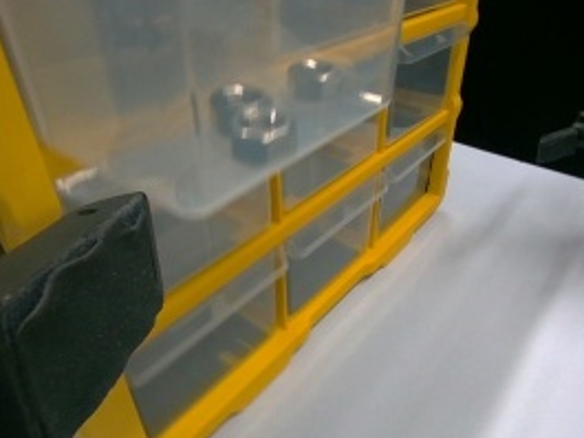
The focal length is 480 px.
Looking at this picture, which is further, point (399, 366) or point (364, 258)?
point (364, 258)

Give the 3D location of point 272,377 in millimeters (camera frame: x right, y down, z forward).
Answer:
(-13, 113, 341)

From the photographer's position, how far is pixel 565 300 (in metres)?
0.40

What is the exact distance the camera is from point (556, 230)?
487mm

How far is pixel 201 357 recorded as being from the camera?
291 millimetres

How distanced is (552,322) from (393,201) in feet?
0.57

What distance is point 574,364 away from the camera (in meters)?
0.34

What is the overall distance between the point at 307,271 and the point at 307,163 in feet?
0.29

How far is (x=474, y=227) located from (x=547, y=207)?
108mm

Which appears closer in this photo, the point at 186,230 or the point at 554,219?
the point at 186,230

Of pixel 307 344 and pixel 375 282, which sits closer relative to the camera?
pixel 307 344

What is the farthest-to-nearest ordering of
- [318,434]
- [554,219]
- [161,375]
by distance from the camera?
[554,219]
[318,434]
[161,375]

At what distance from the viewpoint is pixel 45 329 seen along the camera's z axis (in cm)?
6.8

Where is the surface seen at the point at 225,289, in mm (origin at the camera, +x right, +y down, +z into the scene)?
(-35, 39, 270)

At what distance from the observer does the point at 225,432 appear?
0.31 metres

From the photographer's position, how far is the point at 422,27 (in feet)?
1.14

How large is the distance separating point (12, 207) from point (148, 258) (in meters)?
0.08

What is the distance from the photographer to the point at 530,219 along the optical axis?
1.655 feet

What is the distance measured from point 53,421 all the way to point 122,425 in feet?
0.61

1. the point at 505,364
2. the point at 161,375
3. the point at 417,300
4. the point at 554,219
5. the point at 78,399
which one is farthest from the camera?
the point at 554,219

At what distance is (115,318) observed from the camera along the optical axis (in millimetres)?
84

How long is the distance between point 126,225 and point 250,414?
0.27 meters

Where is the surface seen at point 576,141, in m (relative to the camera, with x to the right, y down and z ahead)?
(0.251, -0.069, 0.392)
